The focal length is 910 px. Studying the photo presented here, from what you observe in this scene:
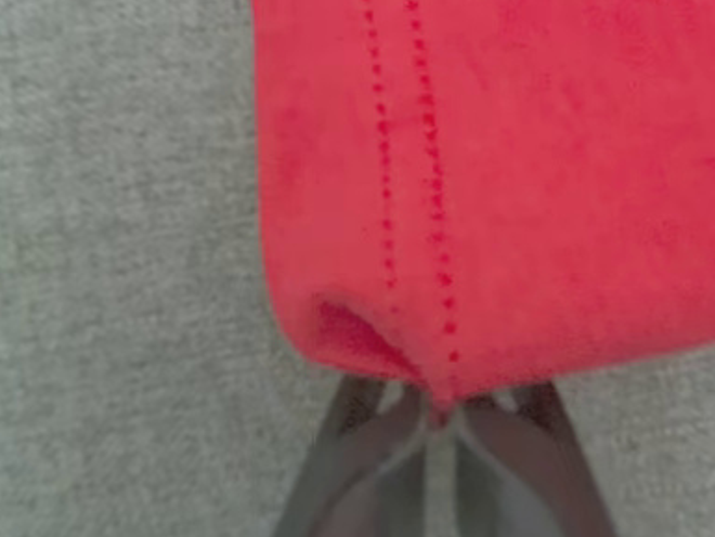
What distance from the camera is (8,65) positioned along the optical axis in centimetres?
10.2

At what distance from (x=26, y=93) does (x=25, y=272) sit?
0.020 m

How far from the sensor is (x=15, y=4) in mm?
103

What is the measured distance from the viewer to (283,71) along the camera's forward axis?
0.319 feet

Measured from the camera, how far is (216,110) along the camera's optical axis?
3.96 inches

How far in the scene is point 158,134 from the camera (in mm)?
101

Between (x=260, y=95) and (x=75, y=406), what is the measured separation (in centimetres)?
3.8

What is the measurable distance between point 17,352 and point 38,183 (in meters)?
0.018

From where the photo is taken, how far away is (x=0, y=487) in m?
0.101

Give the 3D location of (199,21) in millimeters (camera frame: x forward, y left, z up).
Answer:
(101, 18, 27)

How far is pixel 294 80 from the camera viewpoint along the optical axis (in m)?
0.097

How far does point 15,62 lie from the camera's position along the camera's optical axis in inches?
4.02

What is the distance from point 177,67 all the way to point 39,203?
0.021 metres

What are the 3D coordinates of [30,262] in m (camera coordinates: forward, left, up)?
(0.101, 0.035, 0.001)

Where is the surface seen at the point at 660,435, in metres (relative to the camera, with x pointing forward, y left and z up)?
(0.098, -0.033, -0.018)

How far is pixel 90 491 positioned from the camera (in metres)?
0.101

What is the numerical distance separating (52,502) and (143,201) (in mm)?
33
